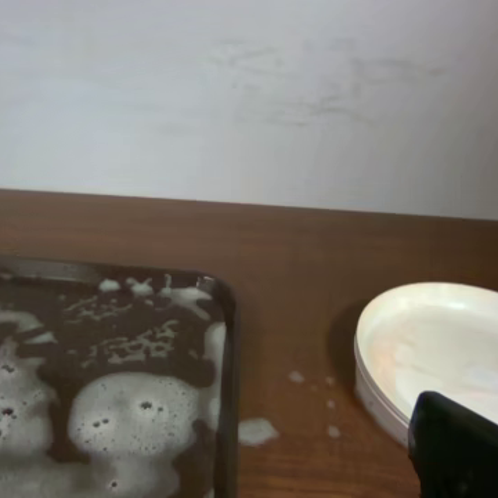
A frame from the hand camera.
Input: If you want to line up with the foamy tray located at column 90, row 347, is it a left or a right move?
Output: Left
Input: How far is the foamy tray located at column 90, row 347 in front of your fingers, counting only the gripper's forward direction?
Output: 21.9 cm
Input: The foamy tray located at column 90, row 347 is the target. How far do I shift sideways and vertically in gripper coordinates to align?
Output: Left: 8.2 cm, down: 15.0 cm
